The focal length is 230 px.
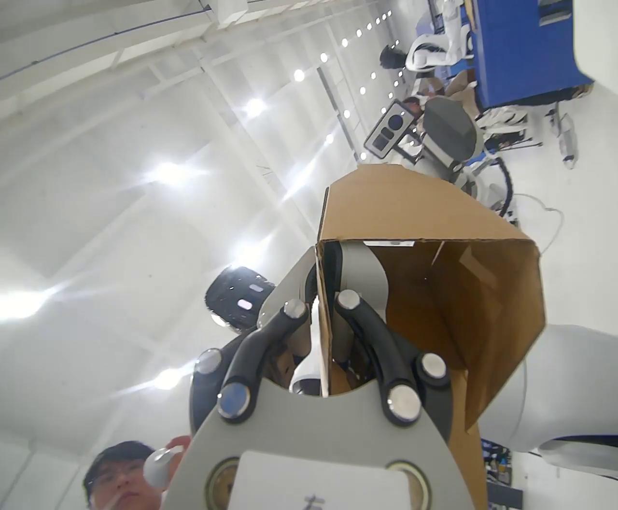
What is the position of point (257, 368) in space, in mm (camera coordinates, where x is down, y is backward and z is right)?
(36, -67, -17)

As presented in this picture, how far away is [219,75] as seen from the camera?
374.9cm

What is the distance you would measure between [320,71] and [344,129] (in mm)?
1326

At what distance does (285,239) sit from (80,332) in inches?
134.04

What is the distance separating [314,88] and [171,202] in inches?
151.91

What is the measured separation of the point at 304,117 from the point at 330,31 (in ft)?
7.876

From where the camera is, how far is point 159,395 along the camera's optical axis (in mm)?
3432

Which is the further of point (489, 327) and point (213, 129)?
point (213, 129)

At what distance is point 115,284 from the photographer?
3.063 metres

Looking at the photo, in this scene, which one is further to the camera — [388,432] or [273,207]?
[273,207]

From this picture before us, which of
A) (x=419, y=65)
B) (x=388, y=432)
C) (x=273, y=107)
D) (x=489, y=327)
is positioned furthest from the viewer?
(x=273, y=107)

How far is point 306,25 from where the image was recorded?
15.615ft

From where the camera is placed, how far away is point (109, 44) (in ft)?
8.073

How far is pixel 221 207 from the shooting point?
12.762ft

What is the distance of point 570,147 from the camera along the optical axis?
2.137 m

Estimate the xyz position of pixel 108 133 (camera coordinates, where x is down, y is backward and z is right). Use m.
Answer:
(-1.552, -2.913, -2.848)

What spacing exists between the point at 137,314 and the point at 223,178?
2475mm

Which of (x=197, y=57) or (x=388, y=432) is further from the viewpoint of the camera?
(x=197, y=57)

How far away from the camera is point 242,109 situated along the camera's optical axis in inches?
158.59

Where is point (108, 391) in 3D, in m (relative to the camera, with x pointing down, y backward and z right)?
(2.079, -3.041, -3.015)

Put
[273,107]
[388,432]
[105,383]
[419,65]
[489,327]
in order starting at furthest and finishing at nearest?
[273,107] → [105,383] → [419,65] → [489,327] → [388,432]

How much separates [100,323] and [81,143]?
2426 millimetres

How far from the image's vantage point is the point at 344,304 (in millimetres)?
81
